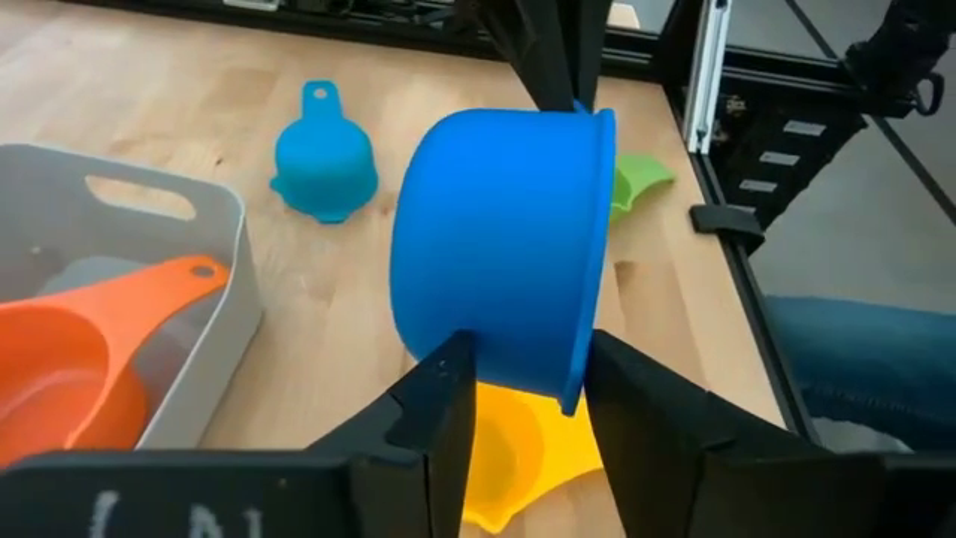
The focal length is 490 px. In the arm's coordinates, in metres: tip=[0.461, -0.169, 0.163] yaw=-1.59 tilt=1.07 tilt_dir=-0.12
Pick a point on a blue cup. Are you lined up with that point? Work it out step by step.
Blue cup: pixel (502, 214)
Going straight down, the gripper lands at: (526, 358)
Error right in the picture ≈ -0.010 m
Error up in the picture ≈ 0.019 m
Picture right, in the arm's axes = (cos(yaw), sin(yaw)) = (cos(-1.59), sin(-1.59)) = (-0.019, -1.000)
Picture up, in the arm's axes = (-sin(yaw), cos(yaw)) = (1.000, -0.019)
Move = error right × picture right + error up × picture up = -0.010 × (-0.019, -1.000) + 0.019 × (1.000, -0.019) = (0.019, 0.010) m
Goal = tip + move = (0.461, -0.169) + (0.019, 0.010) = (0.480, -0.159) m
Distance to move = √(0.019² + 0.010²) = 0.021 m
Lined up (within 0.02 m)? 0.021 ≥ 0.02, so no
